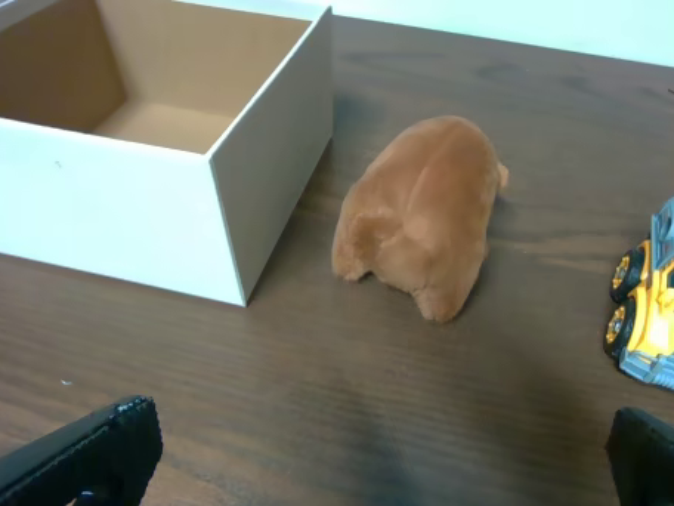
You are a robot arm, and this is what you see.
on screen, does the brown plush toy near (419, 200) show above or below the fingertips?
Above
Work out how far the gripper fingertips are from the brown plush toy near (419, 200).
Roughly 15.4 centimetres
